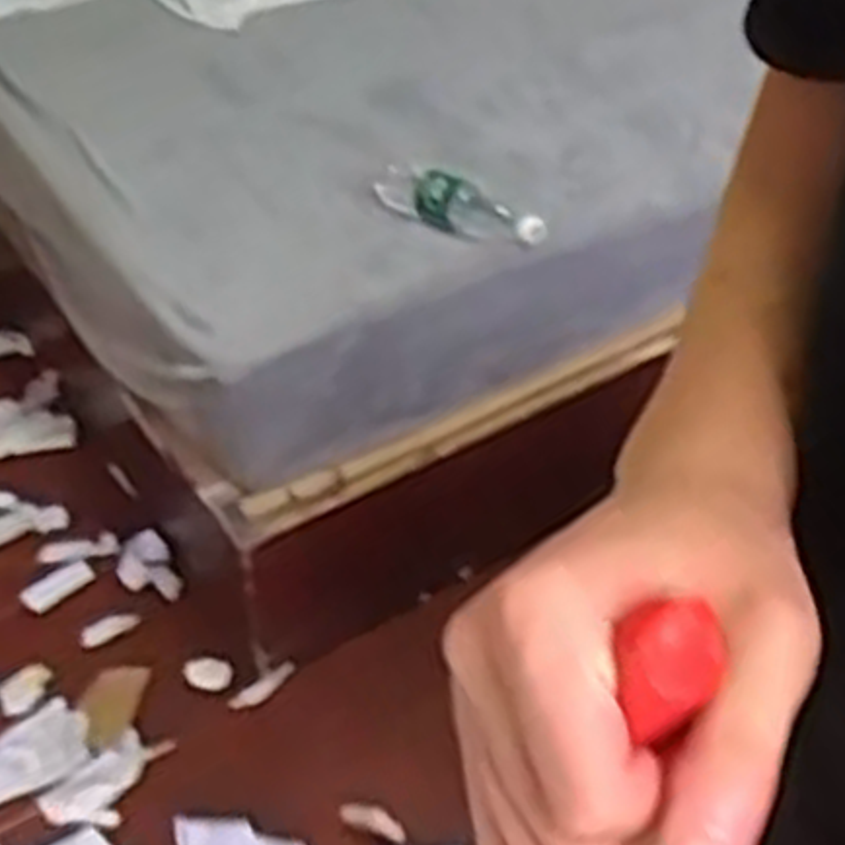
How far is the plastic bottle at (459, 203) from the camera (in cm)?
174.7
